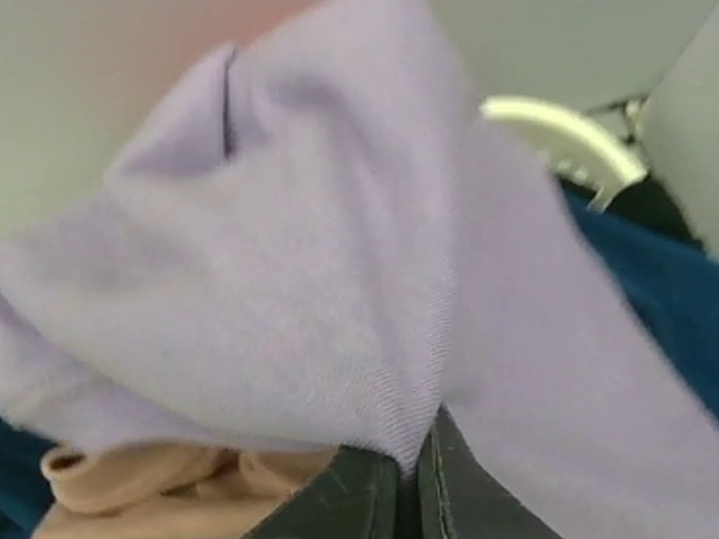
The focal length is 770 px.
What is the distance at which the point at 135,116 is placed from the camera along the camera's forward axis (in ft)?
1.22

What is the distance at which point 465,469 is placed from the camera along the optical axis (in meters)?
0.10

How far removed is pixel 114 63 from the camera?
339 mm

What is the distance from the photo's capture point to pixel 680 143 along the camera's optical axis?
0.52 metres

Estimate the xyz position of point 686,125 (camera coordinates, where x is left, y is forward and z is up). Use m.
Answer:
(-0.219, 0.506, 0.096)

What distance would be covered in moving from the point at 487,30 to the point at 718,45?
0.540ft

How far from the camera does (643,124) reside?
0.54 m

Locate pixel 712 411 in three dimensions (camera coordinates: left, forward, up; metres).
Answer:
(-0.159, 0.331, -0.063)

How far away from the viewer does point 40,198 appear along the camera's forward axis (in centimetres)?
40.5

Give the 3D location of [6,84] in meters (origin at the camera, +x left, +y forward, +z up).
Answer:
(0.144, 0.331, 0.075)

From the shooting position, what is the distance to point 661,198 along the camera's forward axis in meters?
0.39

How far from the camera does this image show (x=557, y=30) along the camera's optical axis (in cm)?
42.3

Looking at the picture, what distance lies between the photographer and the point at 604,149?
40.3 centimetres

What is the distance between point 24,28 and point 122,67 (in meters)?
0.04
